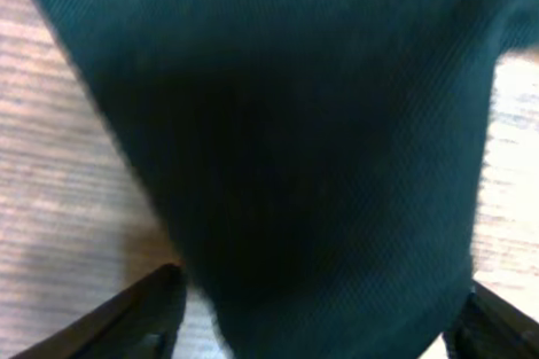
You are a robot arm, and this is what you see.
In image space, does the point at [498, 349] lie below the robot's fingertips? Yes.
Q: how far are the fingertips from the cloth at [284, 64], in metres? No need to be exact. About 0.06 metres.
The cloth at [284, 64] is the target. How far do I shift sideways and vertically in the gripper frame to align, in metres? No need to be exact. 0.01 metres left and 0.05 metres up.
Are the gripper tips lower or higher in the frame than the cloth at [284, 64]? Lower.
